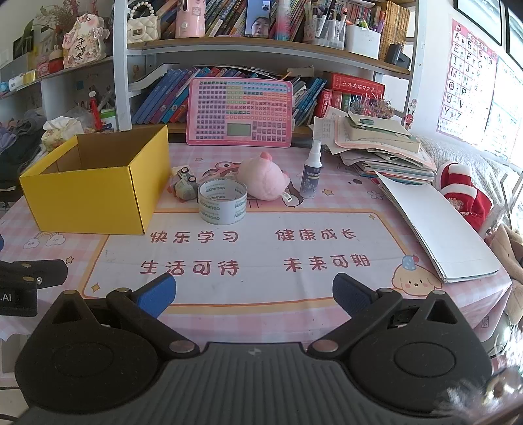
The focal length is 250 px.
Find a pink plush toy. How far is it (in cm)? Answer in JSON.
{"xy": [265, 182], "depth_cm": 41.8}
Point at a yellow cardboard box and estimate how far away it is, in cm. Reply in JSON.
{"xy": [98, 183], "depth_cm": 29.4}
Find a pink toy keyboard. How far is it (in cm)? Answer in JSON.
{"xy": [229, 111], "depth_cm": 68.2}
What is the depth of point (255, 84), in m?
0.67
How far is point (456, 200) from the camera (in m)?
0.72
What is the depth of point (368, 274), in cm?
32.3
